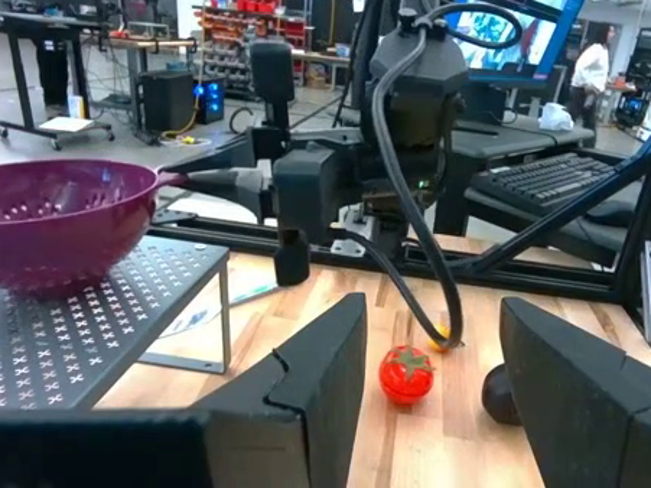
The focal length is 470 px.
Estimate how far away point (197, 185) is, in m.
0.35
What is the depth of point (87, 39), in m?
3.39
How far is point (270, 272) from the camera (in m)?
0.66
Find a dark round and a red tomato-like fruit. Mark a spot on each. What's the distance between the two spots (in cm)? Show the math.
Dark round: at (498, 403), depth ~ 43.4 cm
Red tomato-like fruit: at (406, 370), depth ~ 43.9 cm
Gap in the image plane ~ 9.1 cm
Depth gap = 43.9 - 43.4 = 0.5 cm
Straight-line distance = sqrt(gap in the image plane**2 + depth gap**2) = sqrt(9.1**2 + 0.5**2) = 9.1 cm
